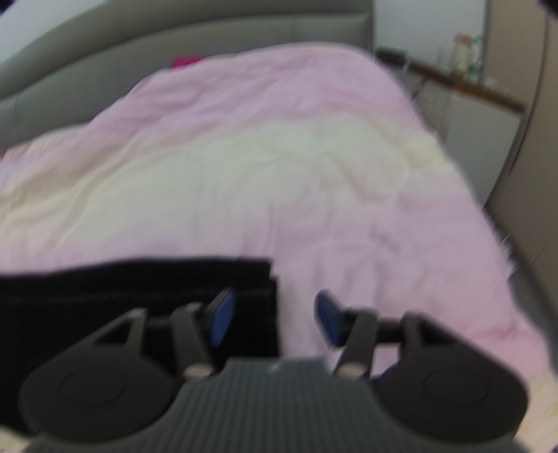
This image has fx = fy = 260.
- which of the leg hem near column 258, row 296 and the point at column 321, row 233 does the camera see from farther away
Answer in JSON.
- {"estimate": "point at column 321, row 233"}
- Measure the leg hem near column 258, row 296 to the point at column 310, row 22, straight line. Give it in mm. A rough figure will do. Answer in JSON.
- {"estimate_mm": 973}
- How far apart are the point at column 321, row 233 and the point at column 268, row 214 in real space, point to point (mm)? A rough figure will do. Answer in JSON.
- {"estimate_mm": 63}
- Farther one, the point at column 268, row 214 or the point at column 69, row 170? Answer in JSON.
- {"estimate": "point at column 69, row 170"}
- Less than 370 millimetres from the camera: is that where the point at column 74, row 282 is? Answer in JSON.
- {"estimate": true}
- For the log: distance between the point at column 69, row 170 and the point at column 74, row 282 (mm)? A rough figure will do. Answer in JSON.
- {"estimate_mm": 282}
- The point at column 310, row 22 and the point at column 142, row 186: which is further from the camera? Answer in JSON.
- {"estimate": "point at column 310, row 22"}
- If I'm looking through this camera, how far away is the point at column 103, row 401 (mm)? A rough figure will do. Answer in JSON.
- {"estimate_mm": 40}
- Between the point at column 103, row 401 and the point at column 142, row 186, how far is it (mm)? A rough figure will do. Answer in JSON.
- {"estimate_mm": 368}
